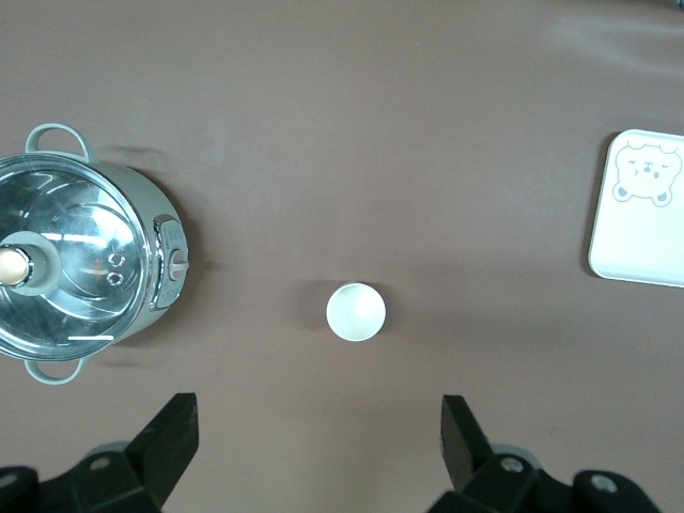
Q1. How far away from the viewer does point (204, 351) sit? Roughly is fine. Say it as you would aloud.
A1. Sixty-three centimetres

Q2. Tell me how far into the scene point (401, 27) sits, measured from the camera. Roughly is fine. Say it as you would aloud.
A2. Fifty-eight centimetres

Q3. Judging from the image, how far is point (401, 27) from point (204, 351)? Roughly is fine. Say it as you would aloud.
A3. Fifty-five centimetres

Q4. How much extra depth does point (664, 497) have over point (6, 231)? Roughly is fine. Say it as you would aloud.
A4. Seventeen centimetres

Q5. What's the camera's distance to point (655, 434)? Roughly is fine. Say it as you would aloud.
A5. Sixty-seven centimetres

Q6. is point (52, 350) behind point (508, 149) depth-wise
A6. No

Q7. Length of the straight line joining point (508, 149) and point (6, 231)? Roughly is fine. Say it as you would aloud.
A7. Sixty-eight centimetres

